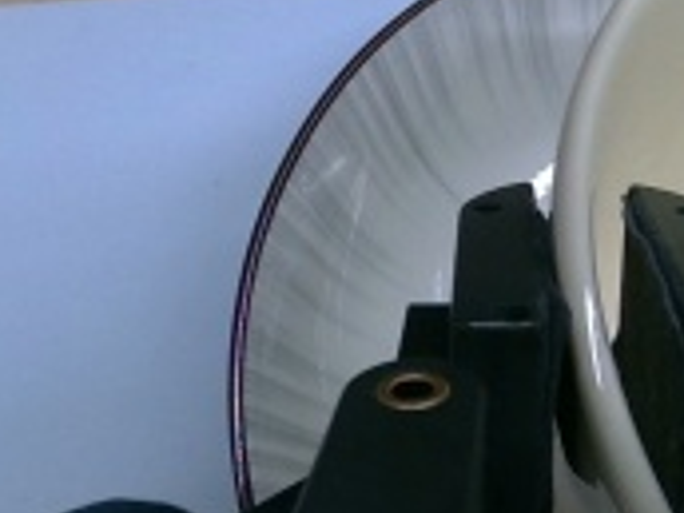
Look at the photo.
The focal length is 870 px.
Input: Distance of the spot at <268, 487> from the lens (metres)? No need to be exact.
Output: I'd say 0.11 m.
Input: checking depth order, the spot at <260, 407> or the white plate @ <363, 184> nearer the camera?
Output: It looks like the spot at <260, 407> is nearer.
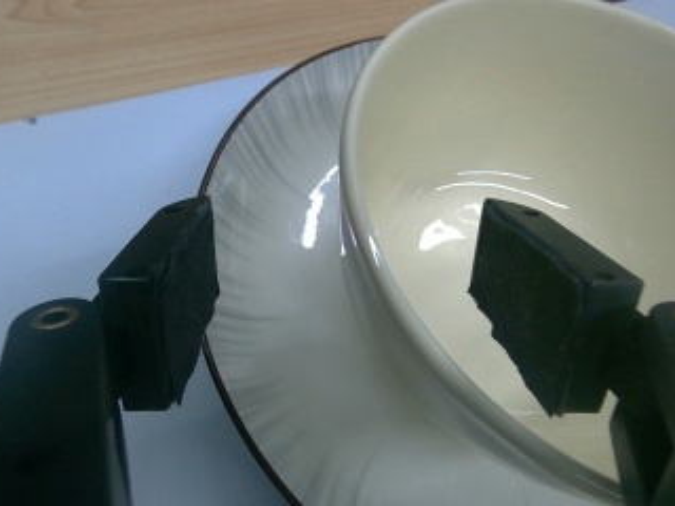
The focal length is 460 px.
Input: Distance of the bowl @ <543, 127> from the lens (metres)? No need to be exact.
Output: I'd say 0.15 m.
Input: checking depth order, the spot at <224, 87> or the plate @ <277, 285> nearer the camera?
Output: It looks like the plate @ <277, 285> is nearer.
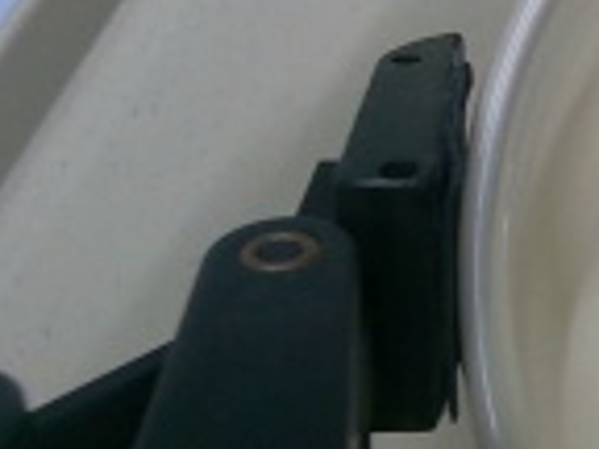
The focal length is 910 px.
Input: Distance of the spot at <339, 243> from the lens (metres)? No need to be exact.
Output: I'd say 0.08 m.
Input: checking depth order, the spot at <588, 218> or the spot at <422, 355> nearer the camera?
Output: It looks like the spot at <422, 355> is nearer.
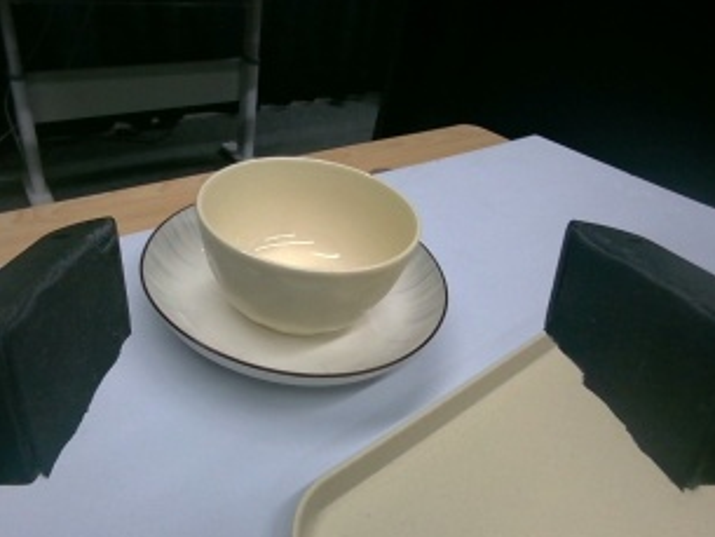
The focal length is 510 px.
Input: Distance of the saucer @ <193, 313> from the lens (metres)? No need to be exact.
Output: I'd say 0.29 m.
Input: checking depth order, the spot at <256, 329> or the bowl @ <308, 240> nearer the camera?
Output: It looks like the spot at <256, 329> is nearer.
